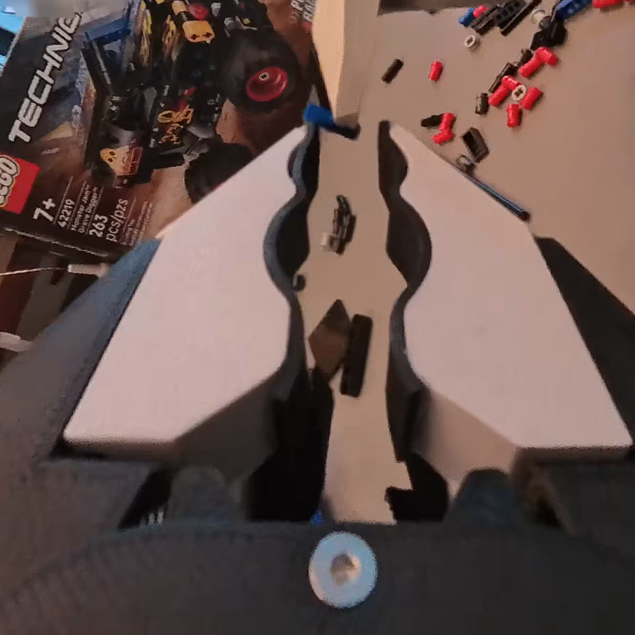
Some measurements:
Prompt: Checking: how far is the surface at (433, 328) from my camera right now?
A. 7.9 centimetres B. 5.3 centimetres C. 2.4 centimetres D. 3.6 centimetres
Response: A

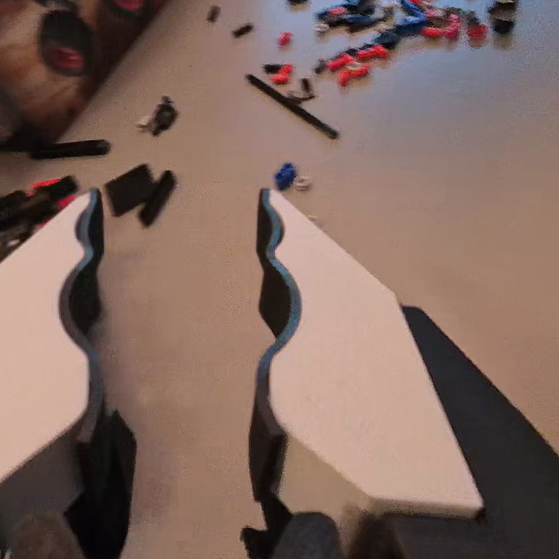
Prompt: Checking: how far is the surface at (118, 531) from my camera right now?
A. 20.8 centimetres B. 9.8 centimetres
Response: A

